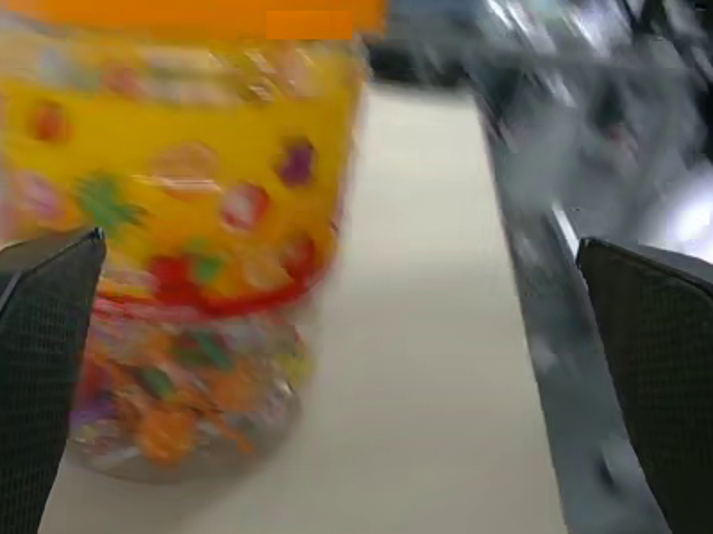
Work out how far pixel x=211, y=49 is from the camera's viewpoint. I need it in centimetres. Roughly 16.9 centimetres.
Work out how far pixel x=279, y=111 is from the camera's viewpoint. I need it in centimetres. Roughly 18.4 centimetres.
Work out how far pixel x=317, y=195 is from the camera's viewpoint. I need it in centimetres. Roughly 20.9 centimetres.
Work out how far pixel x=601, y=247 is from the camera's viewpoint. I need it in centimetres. Roughly 10.3 centimetres.
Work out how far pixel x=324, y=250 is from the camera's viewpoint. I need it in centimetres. Roughly 22.6 centimetres.
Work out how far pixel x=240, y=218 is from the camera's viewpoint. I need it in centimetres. Roughly 19.2 centimetres.
